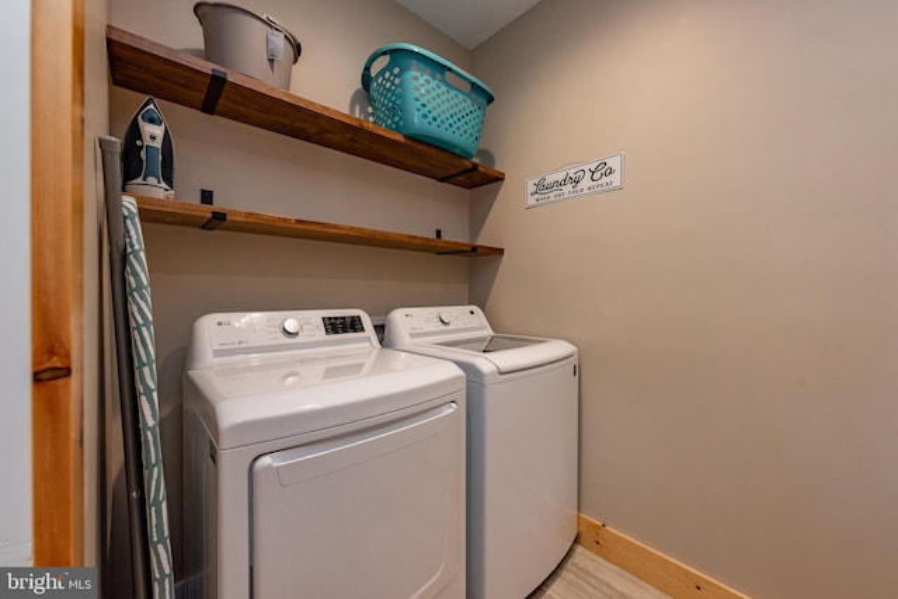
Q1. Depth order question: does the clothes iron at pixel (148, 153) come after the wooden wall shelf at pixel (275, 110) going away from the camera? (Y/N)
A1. N

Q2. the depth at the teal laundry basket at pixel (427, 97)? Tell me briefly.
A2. Close to 5.4 ft.

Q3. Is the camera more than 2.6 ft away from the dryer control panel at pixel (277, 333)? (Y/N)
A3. Y

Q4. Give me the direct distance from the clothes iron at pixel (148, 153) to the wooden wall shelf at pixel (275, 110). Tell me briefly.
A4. Roughly 1.4 ft.

